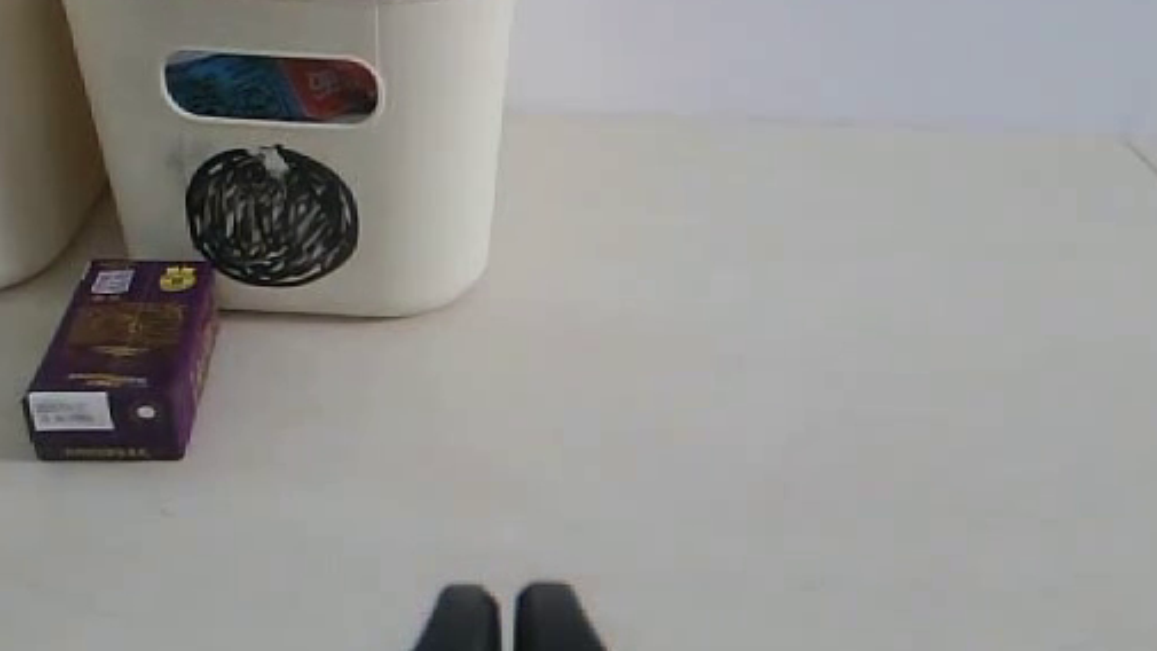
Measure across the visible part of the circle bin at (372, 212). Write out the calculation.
Actual size ~ 15.6 cm
Edges: (104, 146), (505, 71)
Size in the image = sqrt((505 - 104)**2 + (146 - 71)**2) = 408 px
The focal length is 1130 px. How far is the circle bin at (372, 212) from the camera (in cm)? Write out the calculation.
Depth = focal length * actual size / size in the image = 1130 * 15.6 / 408 = 43.2 cm
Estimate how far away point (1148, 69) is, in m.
0.635
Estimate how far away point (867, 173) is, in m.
0.607
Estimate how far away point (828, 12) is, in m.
0.623
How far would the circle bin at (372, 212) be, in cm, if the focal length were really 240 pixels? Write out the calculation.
Depth = focal length * actual size / size in the image = 240 * 15.6 / 408 = 9.2 cm
